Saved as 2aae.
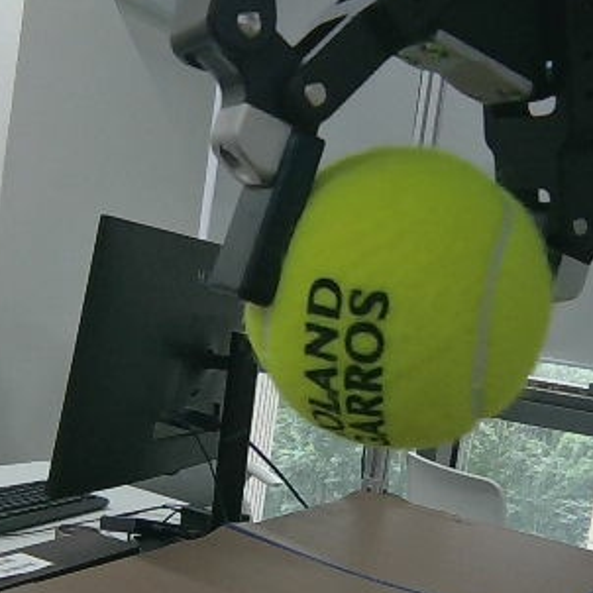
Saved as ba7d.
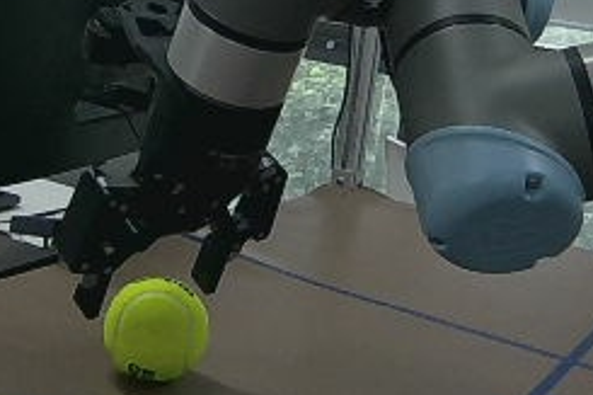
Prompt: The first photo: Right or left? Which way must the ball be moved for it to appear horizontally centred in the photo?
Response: left

